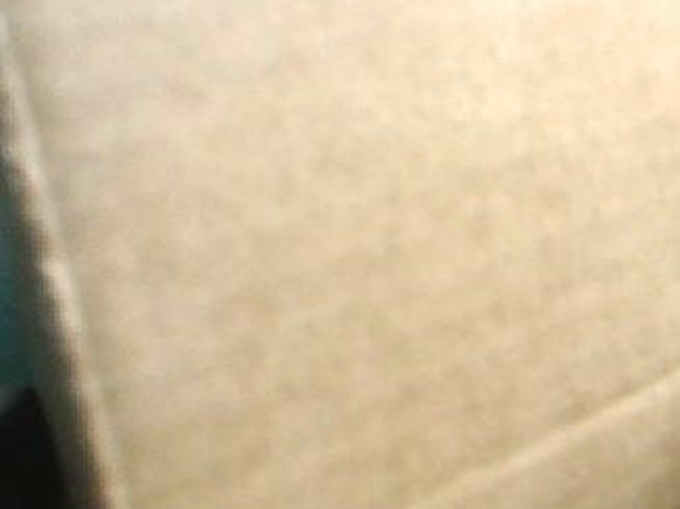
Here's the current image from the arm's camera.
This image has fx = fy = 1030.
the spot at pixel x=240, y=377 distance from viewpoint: 85 millimeters
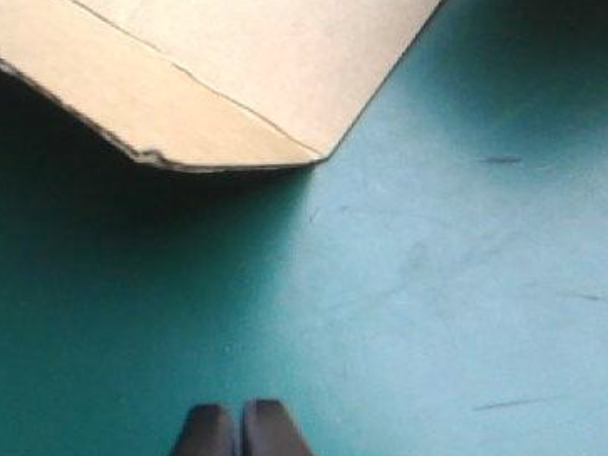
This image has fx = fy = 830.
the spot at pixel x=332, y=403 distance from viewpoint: 204 millimeters
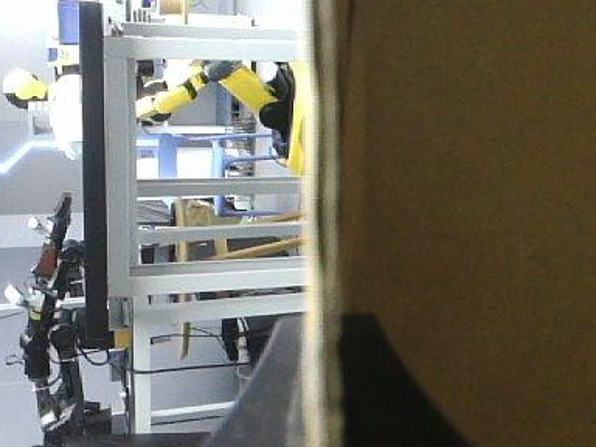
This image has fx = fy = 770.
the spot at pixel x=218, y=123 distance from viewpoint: 5068 millimeters
